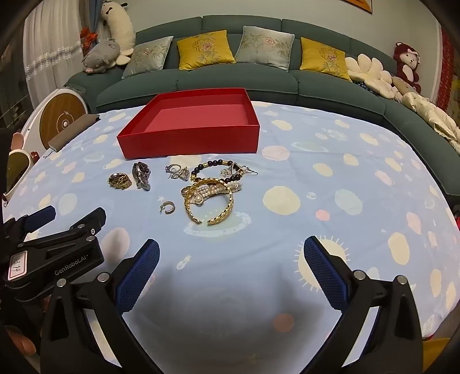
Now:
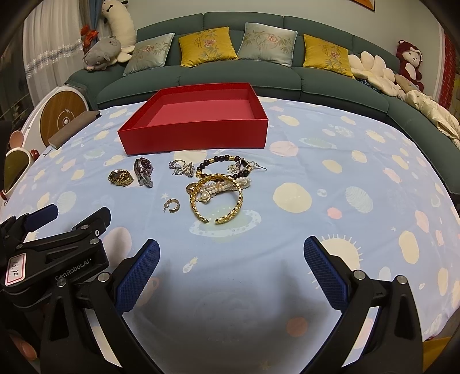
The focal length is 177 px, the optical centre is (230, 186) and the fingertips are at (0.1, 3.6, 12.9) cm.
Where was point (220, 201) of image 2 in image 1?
[212, 203]
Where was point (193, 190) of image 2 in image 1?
[187, 193]
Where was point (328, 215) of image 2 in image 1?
[316, 217]
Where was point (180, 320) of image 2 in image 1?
[174, 314]
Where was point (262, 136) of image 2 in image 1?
[254, 142]
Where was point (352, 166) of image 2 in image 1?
[343, 169]
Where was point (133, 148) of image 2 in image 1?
[131, 153]
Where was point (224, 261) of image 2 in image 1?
[216, 259]
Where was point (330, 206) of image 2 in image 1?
[318, 208]
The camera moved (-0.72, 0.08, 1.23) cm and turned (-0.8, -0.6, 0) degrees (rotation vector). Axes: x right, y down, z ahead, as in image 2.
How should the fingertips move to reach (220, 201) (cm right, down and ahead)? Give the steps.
Same point in image 1: (212, 203)
Lens distortion: small
Corrected for the turn = (212, 203) rotated by (0.8, 0.6, 0) degrees = (214, 200)
Disparity in x = 214 - 220 = -6 px, too small to triangulate
Estimated depth ≈ 20.3 cm
Right of the camera = (x - centre x) * depth / focal length = (220 - 230) * 20.3 / 177 = -1.1 cm
Down from the camera = (y - centre y) * depth / focal length = (201 - 186) * 20.3 / 177 = 1.7 cm
Offset = (right, down, depth) - fingertips = (-1.1, 1.7, 20.3) - (0.1, 3.6, 12.9) = (-1.2, -1.9, 7.4) cm
If I closed now, would that point be between the fingertips? no
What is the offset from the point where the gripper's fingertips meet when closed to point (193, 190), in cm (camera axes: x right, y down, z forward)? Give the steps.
Same point in image 1: (187, 193)
Lens distortion: small
Corrected for the turn = (187, 193) rotated by (0.8, 0.6, 0) degrees = (189, 191)
Disparity in x = 189 - 193 = -4 px, too small to triangulate
Estimated depth ≈ 20.5 cm
Right of the camera = (x - centre x) * depth / focal length = (193 - 230) * 20.5 / 177 = -4.3 cm
Down from the camera = (y - centre y) * depth / focal length = (190 - 186) * 20.5 / 177 = 0.5 cm
Offset = (right, down, depth) - fingertips = (-4.3, 0.5, 20.5) - (0.1, 3.6, 12.9) = (-4.4, -3.1, 7.6) cm
If I closed now, would that point be between the fingertips? no
